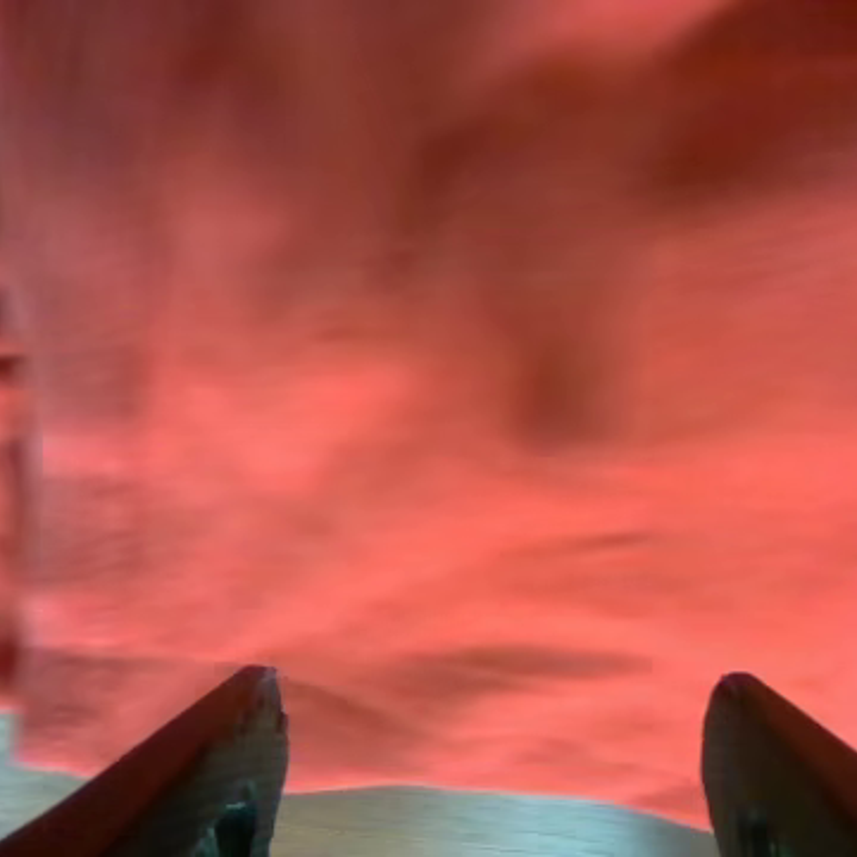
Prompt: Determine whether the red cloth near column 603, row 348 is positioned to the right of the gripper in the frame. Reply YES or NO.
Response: YES

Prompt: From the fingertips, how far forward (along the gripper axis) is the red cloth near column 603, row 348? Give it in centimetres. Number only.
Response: 5.6

